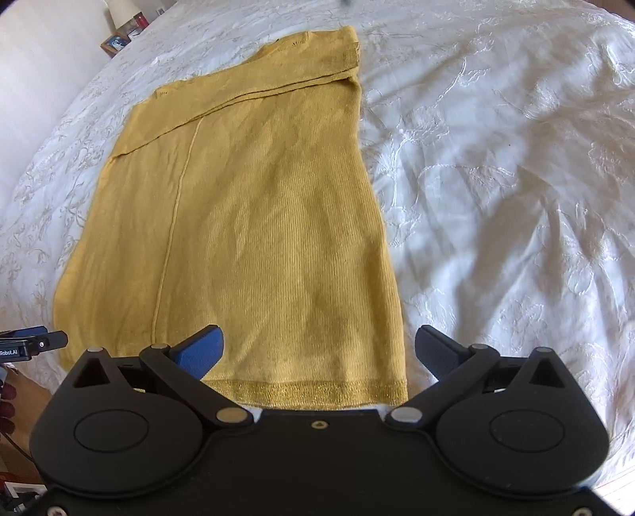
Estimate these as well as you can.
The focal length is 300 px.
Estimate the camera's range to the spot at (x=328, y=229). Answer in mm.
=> 200 mm
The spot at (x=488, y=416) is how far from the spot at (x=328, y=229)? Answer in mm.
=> 162 mm
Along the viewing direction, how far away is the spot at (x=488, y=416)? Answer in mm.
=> 51 mm
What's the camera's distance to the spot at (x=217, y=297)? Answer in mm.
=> 197 mm
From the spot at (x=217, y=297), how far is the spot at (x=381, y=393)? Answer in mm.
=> 126 mm
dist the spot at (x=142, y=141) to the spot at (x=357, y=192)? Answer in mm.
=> 342 mm
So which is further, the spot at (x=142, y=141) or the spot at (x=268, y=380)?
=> The spot at (x=142, y=141)
